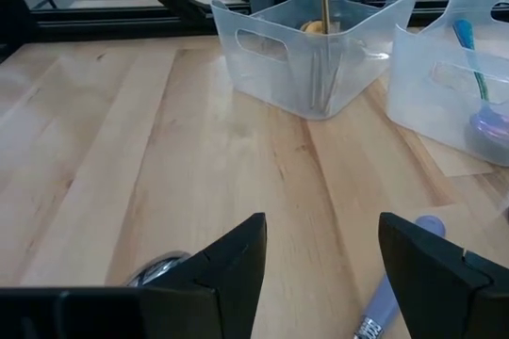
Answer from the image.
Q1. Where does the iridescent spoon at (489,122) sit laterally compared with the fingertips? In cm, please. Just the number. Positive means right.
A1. 13.2

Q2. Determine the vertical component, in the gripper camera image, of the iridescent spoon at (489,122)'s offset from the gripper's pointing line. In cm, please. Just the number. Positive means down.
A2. -1.0

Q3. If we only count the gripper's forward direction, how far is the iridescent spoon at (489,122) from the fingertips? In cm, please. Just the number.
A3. 12.9

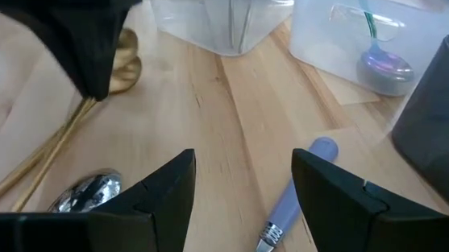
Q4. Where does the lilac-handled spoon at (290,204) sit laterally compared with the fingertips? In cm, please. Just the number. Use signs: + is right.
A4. 3.1

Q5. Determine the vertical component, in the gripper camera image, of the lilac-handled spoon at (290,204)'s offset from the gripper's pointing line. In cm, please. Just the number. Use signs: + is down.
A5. 5.2

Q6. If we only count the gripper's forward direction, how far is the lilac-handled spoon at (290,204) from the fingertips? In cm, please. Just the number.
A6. 3.4

